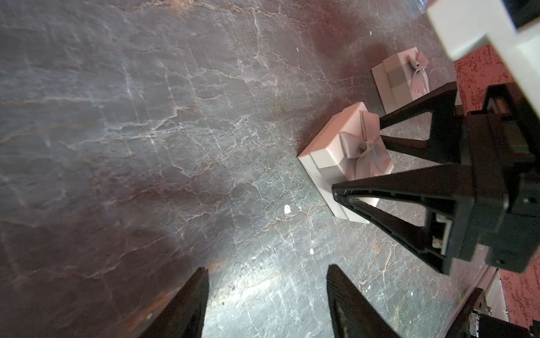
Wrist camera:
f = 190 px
[request] What's the remaining forward stroke to the small gift box seen at (346,154) (inches)? Answer in JSON.
[reply] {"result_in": 3.0}
[request] Please state the horizontal and vertical adjustment that aligns the gripper's axis with the small gift box seen at (346,154). [inches] Answer in JSON. Positive means right and down.
[reply] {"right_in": 2.4, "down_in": -1.2}
